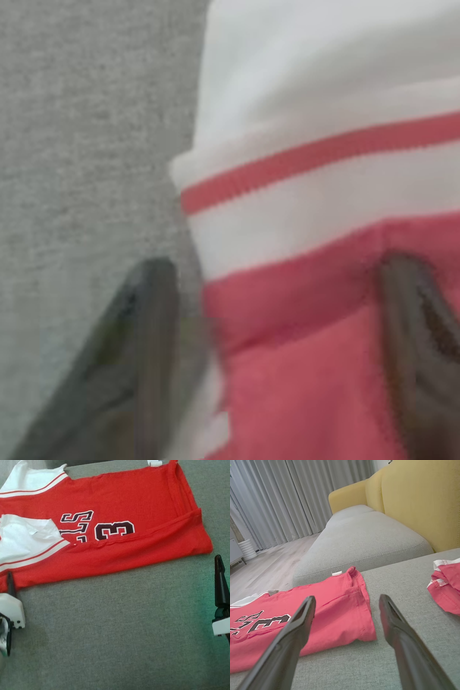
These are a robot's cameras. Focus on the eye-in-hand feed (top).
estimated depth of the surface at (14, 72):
5.4 inches.
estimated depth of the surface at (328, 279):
3.8 inches.
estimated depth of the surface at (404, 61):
3.9 inches.
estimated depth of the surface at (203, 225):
3.9 inches.
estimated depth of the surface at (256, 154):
3.9 inches.
